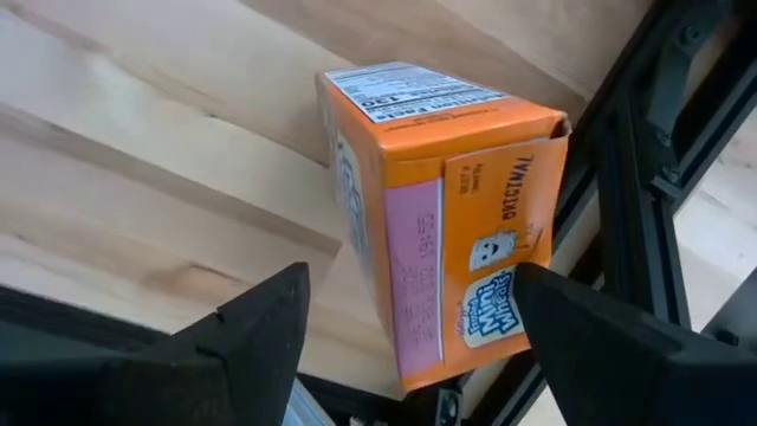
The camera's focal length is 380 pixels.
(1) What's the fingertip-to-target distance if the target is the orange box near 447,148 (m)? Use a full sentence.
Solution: Right now, the orange box near 447,148 is 0.042 m from the gripper tips.
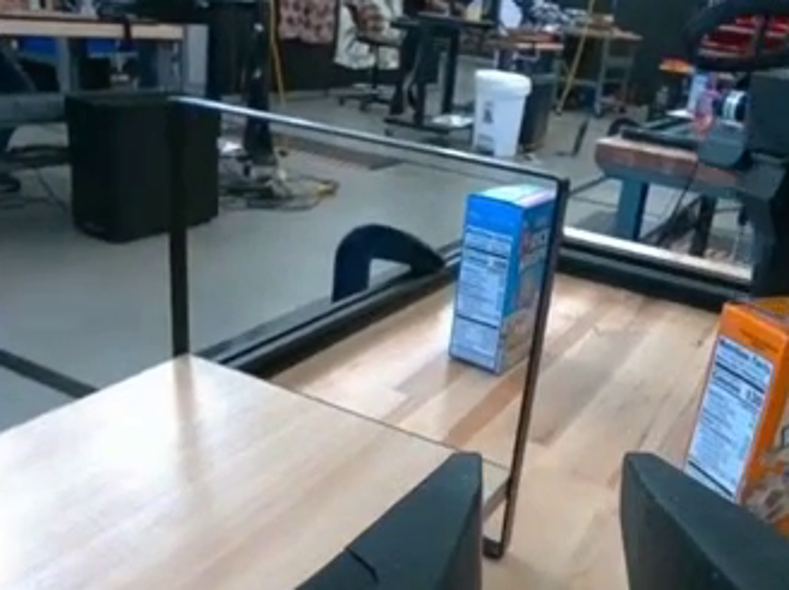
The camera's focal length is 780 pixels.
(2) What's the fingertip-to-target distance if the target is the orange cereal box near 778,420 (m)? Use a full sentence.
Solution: Right now, the orange cereal box near 778,420 is 0.291 m from the gripper tips.
